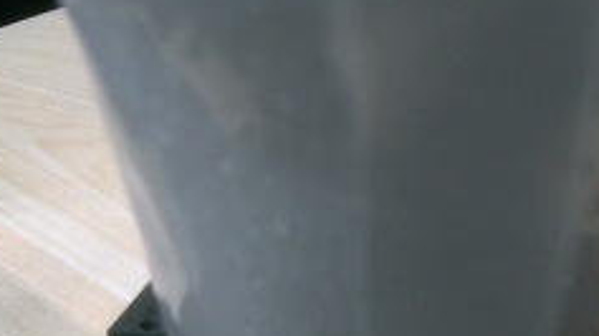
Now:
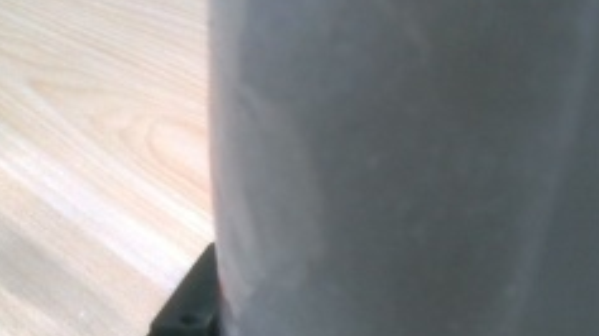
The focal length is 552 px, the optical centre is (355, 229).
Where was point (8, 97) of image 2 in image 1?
[18, 159]
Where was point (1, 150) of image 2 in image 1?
[9, 210]
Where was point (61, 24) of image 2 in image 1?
[69, 84]
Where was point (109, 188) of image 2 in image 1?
[112, 231]
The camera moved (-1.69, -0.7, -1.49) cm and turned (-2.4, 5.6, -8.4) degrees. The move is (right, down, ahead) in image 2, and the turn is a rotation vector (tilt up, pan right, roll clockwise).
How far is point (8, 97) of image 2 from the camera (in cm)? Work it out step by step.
Match in image 1: (18, 159)
Lens distortion: small
Without the rotation = (18, 159) rotated by (2.4, -5.6, 8.4) degrees = (-47, 73)
Parallax in x = -47 − 8 = -55 px
Pixels from centre = -47 − 355 = -402 px
Depth = (focal length × move right − pixels from centre × move ahead) ÷ parallax = (552 × (-1.69) − (-402) × (-1.49)) ÷ (-55) = (-932.88 − 598.98) ÷ (-55) = -1531.86 ÷ (-55) = 27.9 cm
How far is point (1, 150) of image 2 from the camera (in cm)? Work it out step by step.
Match in image 1: (9, 210)
Lens distortion: small
Without the rotation = (9, 210) rotated by (2.4, -5.6, 8.4) degrees = (-64, 126)
Parallax in x = -64 − 1 = -65 px
Pixels from centre = -64 − 355 = -419 px
Depth = (focal length × move right − pixels from centre × move ahead) ÷ parallax = (552 × (-1.69) − (-419) × (-1.49)) ÷ (-65) = (-932.88 − 624.31) ÷ (-65) = -1557.19 ÷ (-65) = 24.0 cm
